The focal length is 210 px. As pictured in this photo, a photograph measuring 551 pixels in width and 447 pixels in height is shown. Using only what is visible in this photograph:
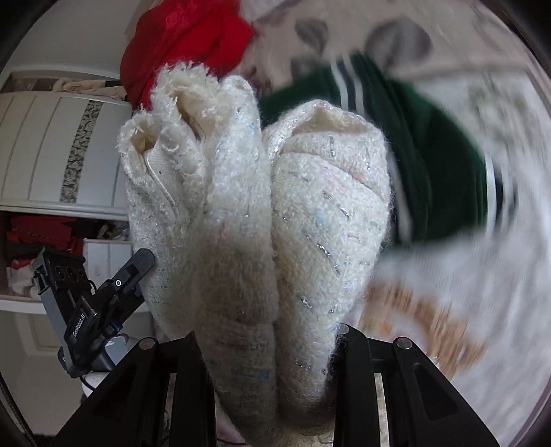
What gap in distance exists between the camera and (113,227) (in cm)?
156.7

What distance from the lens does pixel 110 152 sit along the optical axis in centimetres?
142.0

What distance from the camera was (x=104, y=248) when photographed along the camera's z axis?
141.5cm

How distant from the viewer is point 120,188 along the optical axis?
1.513 m

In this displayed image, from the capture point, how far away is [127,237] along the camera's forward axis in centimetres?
166.9

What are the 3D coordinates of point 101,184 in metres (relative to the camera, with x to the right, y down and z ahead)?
(-1.538, -0.431, 1.372)

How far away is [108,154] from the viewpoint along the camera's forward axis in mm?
1410

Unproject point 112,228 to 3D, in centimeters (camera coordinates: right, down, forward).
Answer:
(-151.9, -4.1, 156.4)

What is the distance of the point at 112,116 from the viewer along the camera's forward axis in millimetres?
1385

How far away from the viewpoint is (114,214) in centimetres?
147.7

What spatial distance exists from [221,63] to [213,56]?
0.073m
